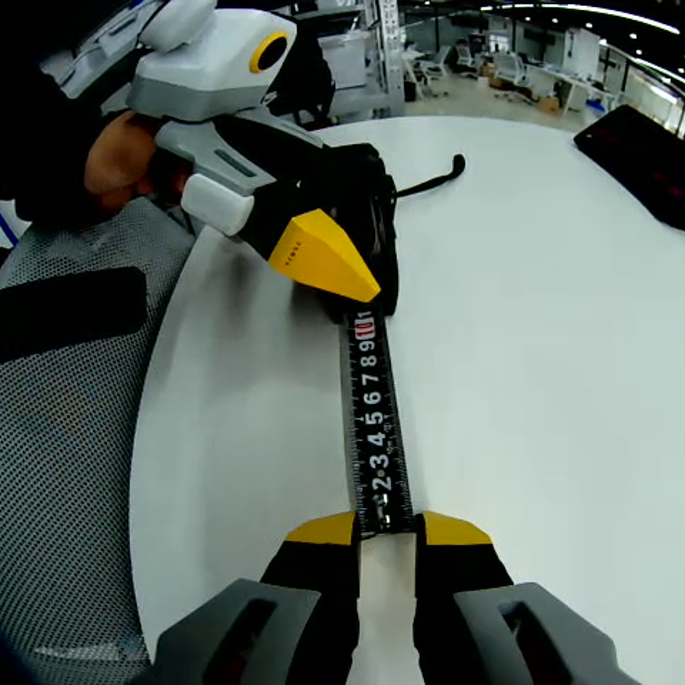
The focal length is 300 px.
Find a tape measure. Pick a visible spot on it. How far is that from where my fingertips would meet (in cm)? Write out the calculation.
Where the fingertips would meet: at (397, 502), depth ≈ 12.5 cm
Tape measure: at (377, 471), depth ≈ 11.3 cm
Forward = object depth - fingertip depth = 11.3 - 12.5 = -1.2 cm
Right of the fingertips ≈ -0.8 cm
Down from the fingertips ≈ -2.0 cm
Total distance = sqrt(forward^2 + right^2 + down^2) = sqrt((-1.2)^2 + (-0.8)^2 + (-2.0)^2) = 2.5 cm
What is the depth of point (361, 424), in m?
0.122
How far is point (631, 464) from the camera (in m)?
0.125
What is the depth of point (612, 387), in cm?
14.8
